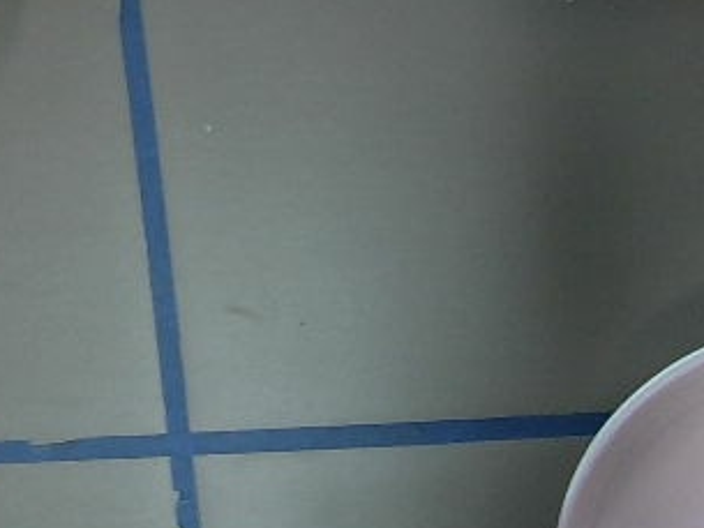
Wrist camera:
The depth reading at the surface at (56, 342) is 46cm.
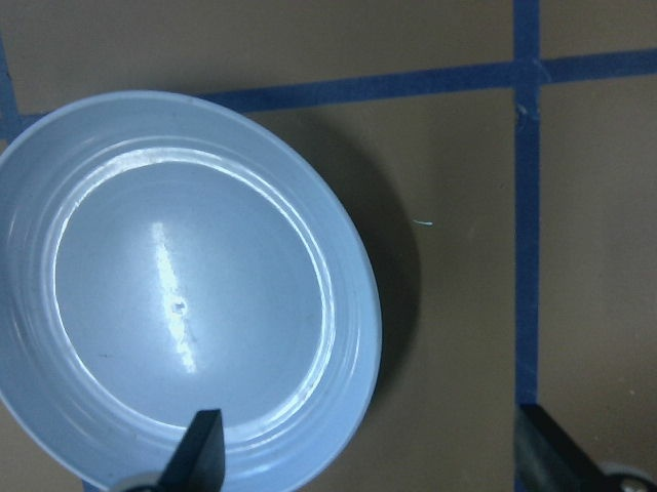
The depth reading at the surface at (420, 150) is 20cm.
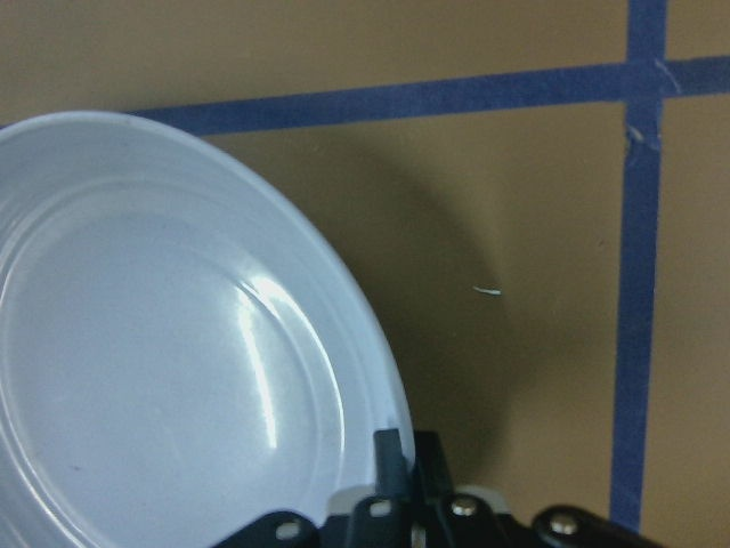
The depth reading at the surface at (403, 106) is 16cm.
